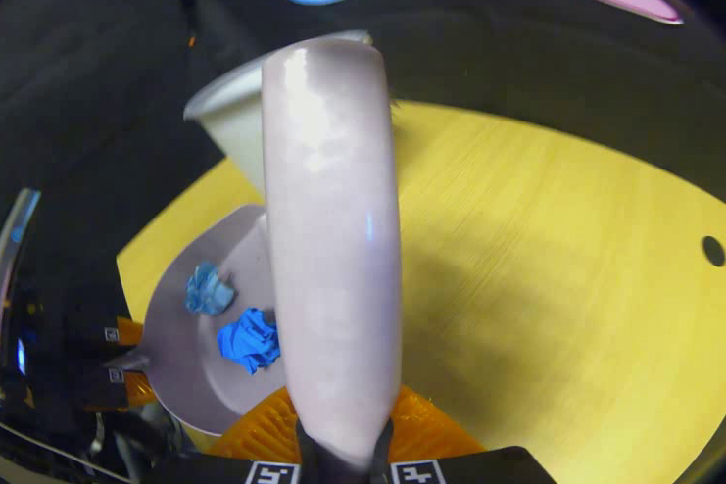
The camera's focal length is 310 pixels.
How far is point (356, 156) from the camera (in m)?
0.086
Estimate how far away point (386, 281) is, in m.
0.094
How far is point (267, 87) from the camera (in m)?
0.090
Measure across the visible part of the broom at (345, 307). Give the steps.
Actual span: about 4.0 cm
Opposite edges: (277, 313), (400, 303)
Apparent span = sqrt((400 - 277)^2 + (313 - 303)^2) = 123 px
